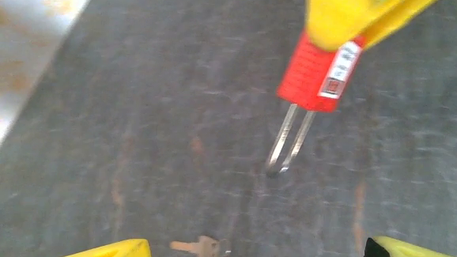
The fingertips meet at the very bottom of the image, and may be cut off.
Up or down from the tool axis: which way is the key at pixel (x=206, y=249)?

down

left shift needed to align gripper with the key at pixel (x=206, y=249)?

yes

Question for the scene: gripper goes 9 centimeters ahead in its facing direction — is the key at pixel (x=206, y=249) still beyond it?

yes

